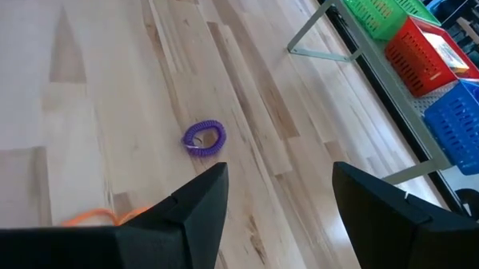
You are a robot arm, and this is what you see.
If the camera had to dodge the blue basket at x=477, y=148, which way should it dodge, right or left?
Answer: left
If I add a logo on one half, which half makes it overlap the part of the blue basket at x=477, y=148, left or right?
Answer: right
